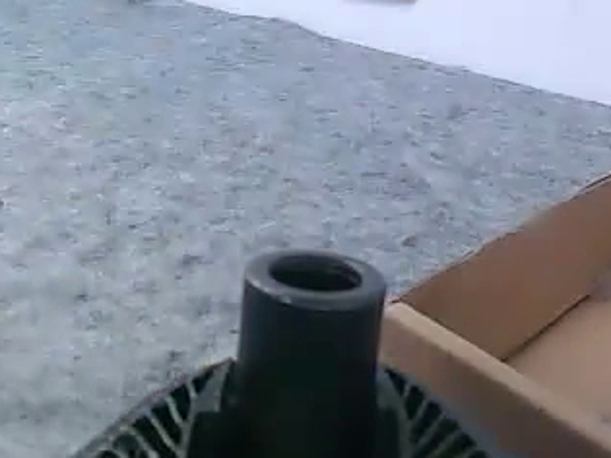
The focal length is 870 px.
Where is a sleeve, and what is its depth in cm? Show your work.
Location: (303, 387)
Edges: (228, 391), (375, 403)
Size in pixels = sqrt((375 - 228)**2 + (403 - 391)**2) = 147 px
Real size ~ 1.9 cm
Depth = focal length * real size / size in pixels = 870 * 1.9 / 147 = 11.2 cm
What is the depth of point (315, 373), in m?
0.108
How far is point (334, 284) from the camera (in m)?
0.119
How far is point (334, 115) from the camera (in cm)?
32.9
